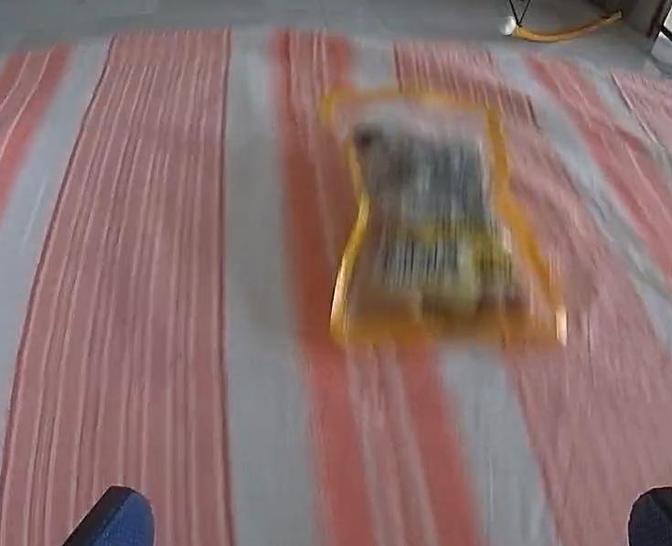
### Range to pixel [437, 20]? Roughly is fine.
Estimated at 163 cm.

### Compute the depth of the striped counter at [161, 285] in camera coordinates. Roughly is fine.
About 23 cm.

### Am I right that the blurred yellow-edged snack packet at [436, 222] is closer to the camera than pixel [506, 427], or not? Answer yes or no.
No.

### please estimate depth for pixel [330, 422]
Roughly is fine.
Roughly 20 cm from the viewpoint.

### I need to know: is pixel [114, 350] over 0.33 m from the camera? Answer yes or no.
No.

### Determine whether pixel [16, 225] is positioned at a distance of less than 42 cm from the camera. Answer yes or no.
Yes.

